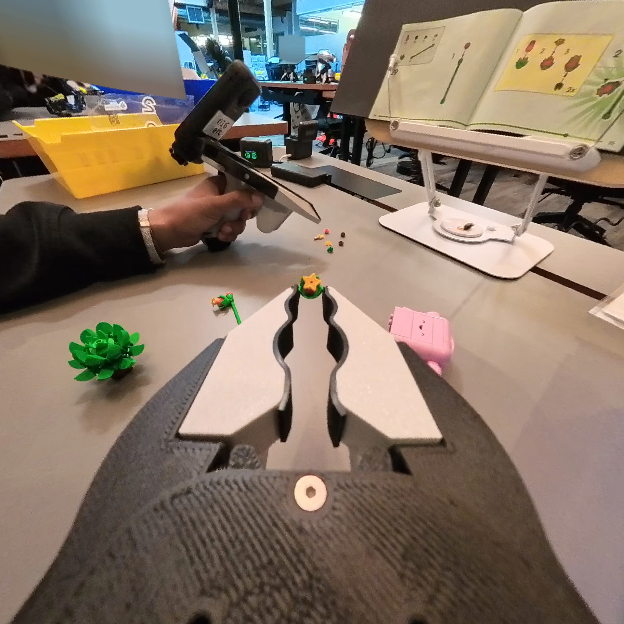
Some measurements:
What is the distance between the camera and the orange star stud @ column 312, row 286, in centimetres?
14.5 centimetres
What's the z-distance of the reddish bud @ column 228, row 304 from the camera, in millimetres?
283 millimetres
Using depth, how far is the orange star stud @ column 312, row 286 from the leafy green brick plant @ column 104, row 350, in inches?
6.5 inches
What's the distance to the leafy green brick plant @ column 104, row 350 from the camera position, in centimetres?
19.3 centimetres
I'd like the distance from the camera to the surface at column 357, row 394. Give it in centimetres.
7.4 centimetres
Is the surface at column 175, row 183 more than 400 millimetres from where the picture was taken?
yes
